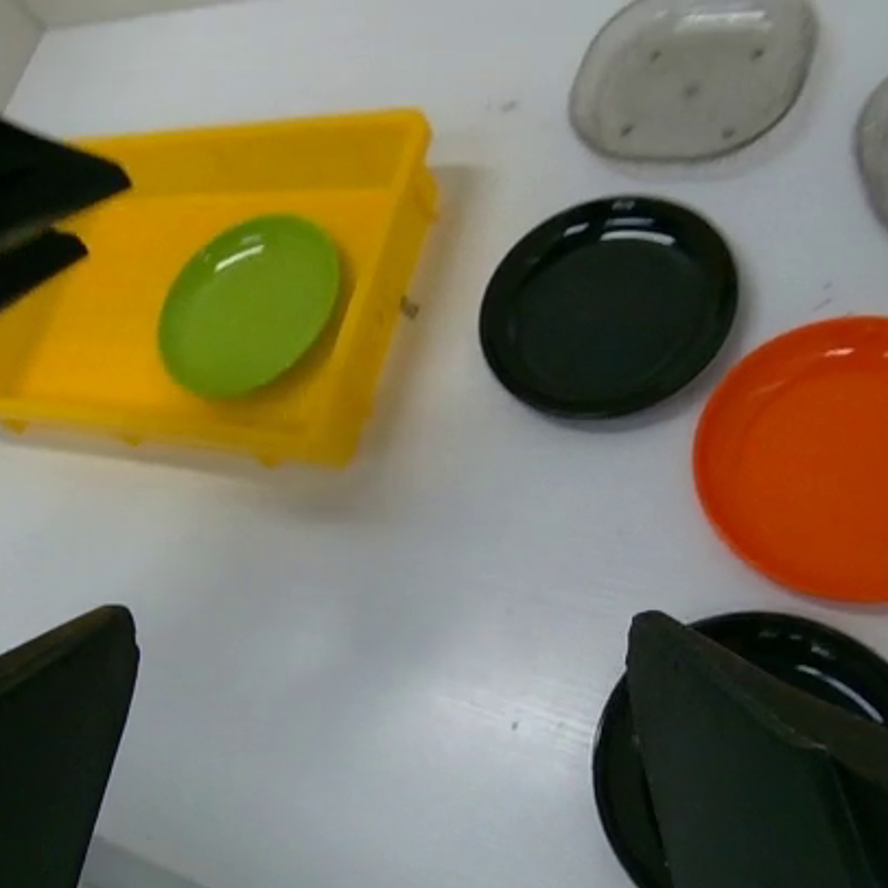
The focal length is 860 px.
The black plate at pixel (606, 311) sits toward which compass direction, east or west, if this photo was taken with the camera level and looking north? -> east
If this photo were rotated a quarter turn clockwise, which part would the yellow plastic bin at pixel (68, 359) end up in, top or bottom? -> top
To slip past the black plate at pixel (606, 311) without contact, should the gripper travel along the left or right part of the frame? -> left
